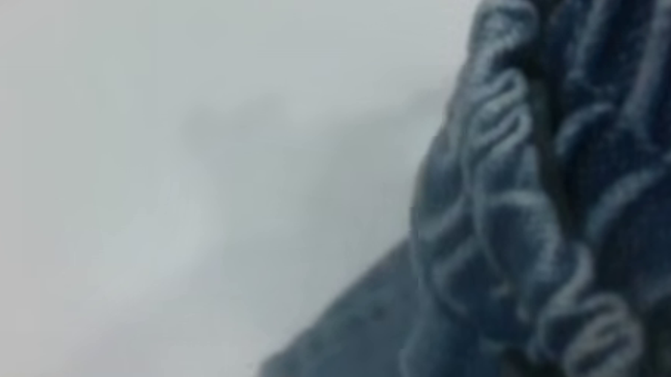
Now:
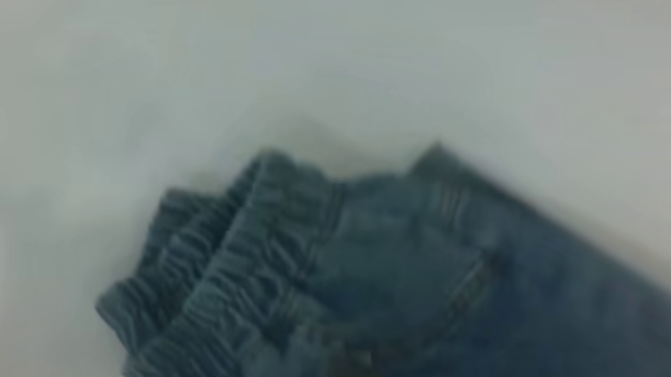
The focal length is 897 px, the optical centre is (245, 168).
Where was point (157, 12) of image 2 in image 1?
out of view
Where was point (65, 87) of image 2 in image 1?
[93, 76]
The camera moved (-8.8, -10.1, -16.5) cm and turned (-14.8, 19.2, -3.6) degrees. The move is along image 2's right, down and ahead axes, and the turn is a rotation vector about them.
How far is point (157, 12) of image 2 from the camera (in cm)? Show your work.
Match in image 1: out of view, so can't triangulate
Depth ≈ 49.9 cm
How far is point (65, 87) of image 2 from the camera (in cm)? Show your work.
Match in image 1: (93, 76)
Lens distortion: small
Corrected for the turn = (93, 76) rotated by (14.8, -19.2, 3.6) degrees = (-258, -224)
Disparity in x = -258 − 65 = -323 px
Pixels from centre = -258 − 245 = -503 px
Depth = (focal length × move right − pixels from centre × move ahead) / disparity = (897 × (-8.8) − (-503) × (-16.5)) / (-323) = (-7893.6 − 8299.5) / (-323) = -16193.1 / (-323) = 50.1 cm
